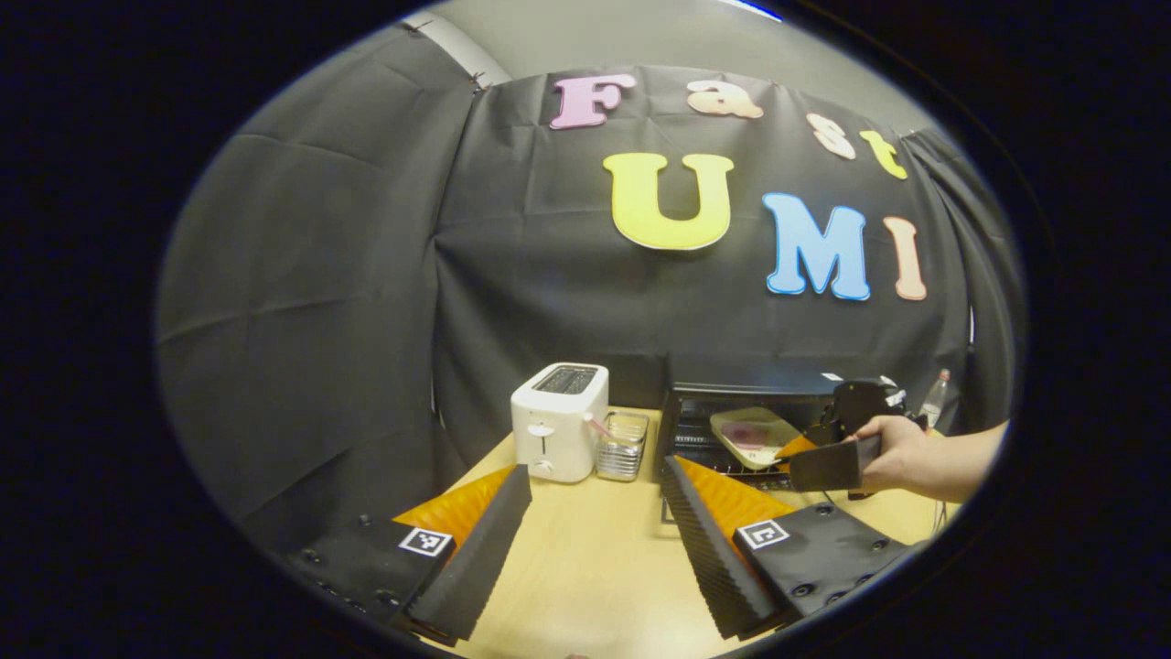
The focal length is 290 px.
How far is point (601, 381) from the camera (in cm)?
54.3
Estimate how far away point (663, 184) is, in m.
0.66
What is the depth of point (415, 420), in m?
0.68
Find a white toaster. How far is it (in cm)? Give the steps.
Location: (563, 396)
Edge pixels: (512, 422), (596, 422)
Size in the image = 596 - 512 = 84 px
Actual size ≈ 13.0 cm
Distance = focal length * actual size / size in the image = 290 * 13.0 / 84 = 44.9 cm
